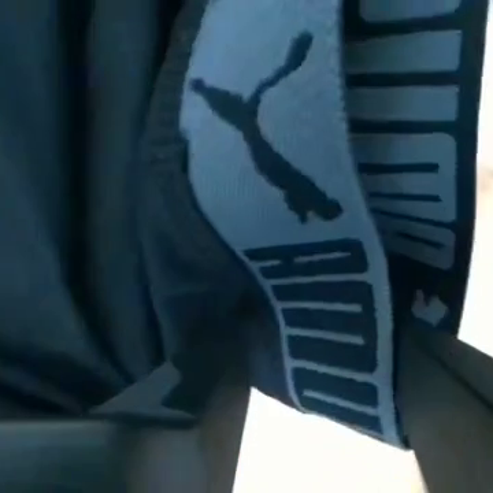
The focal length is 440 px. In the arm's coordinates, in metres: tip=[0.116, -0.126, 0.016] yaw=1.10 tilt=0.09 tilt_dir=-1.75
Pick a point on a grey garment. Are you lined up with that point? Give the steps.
Grey garment: at (0, 323)
Where the gripper would land: (323, 323)
Gap right in the image ~ -0.091 m
Gap up in the image ~ -0.008 m
Image right, in the arm's axes = (cos(yaw), sin(yaw)) = (cos(1.10), sin(1.10)) = (0.454, 0.891)
Image up, in the arm's axes = (-sin(yaw), cos(yaw)) = (-0.891, 0.454)
Move = gap right * image right + gap up * image up = -0.091 * (0.454, 0.891) + (-0.008) * (-0.891, 0.454) = (-0.034, -0.085) m
Target = tip + move = (0.116, -0.126) + (-0.034, -0.085) = (0.082, -0.211) m
Length of the move = sqrt((-0.034)**2 + (-0.085)**2) = 0.092 m
Lined up (within 0.02 m)? 0.092 >= 0.02, so no
